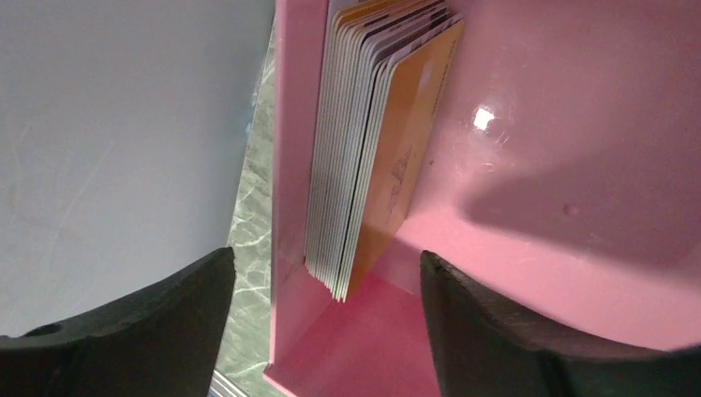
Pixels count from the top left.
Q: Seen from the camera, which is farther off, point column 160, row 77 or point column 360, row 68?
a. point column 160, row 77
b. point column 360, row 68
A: a.
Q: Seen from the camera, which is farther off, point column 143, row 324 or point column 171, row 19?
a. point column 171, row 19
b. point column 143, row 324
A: a.
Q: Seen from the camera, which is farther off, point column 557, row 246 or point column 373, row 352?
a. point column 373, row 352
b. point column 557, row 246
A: a.
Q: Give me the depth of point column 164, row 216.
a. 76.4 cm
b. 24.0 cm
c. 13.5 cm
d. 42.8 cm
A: b.
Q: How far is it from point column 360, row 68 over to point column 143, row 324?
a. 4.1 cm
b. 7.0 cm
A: b.
